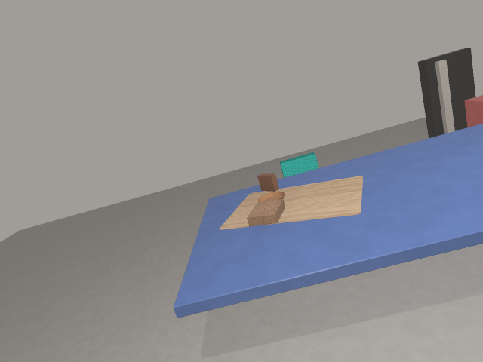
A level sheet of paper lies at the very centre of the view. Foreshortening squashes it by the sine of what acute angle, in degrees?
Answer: ~15 deg.
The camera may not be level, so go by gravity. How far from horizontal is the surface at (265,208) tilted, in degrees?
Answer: ~0 deg.
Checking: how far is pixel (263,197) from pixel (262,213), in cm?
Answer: ~21 centimetres.
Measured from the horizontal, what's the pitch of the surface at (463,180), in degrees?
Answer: ~0 deg.
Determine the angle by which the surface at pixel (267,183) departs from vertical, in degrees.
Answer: ~0 deg.
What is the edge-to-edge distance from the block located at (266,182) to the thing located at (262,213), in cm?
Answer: ~17 centimetres.
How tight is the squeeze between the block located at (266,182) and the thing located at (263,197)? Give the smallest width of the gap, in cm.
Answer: ~5 centimetres.
